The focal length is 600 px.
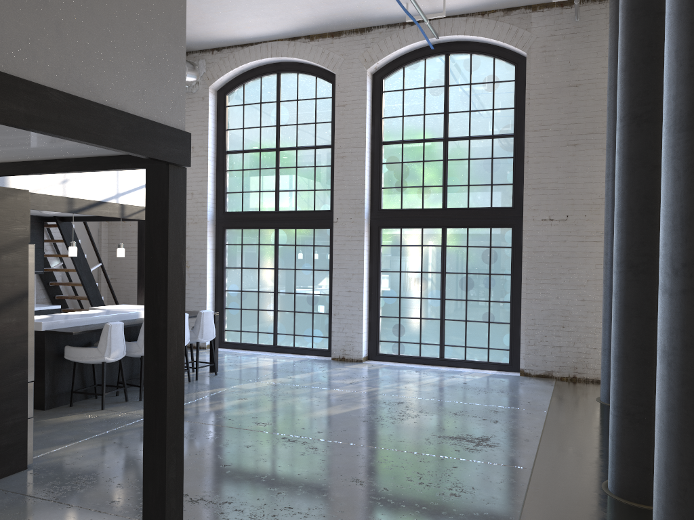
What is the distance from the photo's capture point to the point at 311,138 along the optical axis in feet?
34.2

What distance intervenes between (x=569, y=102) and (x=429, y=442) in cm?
553

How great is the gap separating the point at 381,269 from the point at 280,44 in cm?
422

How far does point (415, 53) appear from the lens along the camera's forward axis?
965 centimetres

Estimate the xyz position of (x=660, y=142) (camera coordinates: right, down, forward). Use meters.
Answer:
(2.15, -0.87, 4.12)

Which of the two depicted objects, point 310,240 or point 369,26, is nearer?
point 369,26

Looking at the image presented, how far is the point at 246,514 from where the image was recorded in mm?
3941

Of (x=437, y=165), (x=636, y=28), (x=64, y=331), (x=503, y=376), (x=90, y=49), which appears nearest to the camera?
(x=90, y=49)

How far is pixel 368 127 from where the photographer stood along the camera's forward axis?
9.80 m

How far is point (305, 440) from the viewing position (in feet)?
18.3

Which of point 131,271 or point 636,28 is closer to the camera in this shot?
point 636,28

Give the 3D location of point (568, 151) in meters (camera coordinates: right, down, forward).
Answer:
(3.16, -1.68, 8.57)

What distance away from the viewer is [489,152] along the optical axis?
9.30 m

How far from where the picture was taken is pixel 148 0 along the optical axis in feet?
10.2

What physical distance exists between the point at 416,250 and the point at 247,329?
11.4 ft

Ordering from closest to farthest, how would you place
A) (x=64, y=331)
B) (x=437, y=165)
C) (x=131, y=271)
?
1. (x=64, y=331)
2. (x=437, y=165)
3. (x=131, y=271)

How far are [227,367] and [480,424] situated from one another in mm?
4331

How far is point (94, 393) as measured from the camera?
657 cm

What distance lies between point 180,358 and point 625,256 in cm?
312

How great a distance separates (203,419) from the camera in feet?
20.4

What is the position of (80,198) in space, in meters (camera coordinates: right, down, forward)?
(-3.37, -0.90, 7.60)

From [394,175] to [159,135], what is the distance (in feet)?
22.9

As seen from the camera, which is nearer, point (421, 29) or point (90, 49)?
point (90, 49)
